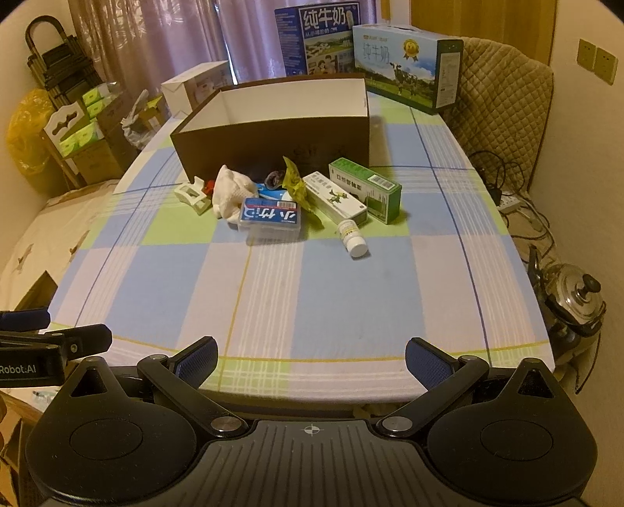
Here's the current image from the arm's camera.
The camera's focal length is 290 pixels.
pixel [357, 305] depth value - 33.6 cm
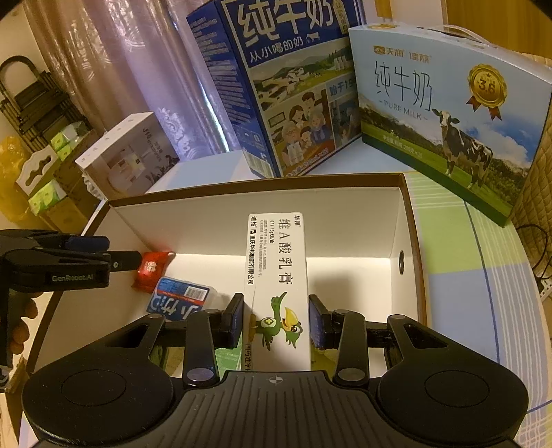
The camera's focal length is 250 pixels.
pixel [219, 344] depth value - 9.8 cm
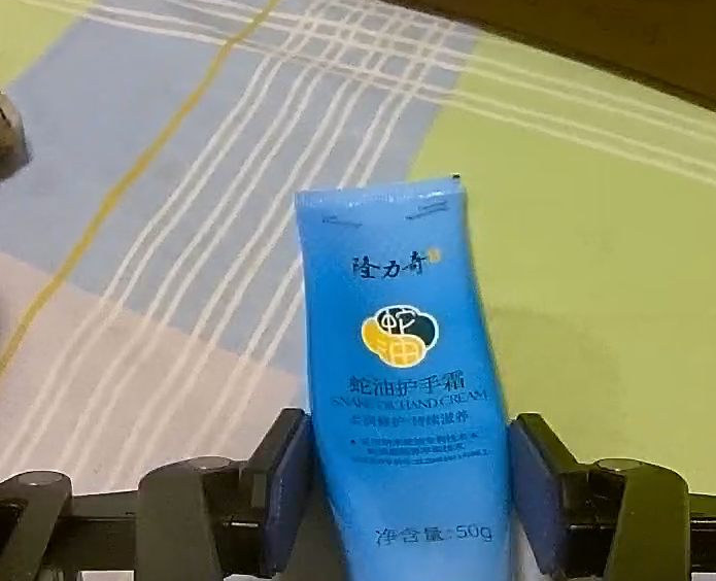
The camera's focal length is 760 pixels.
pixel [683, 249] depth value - 19.8 cm
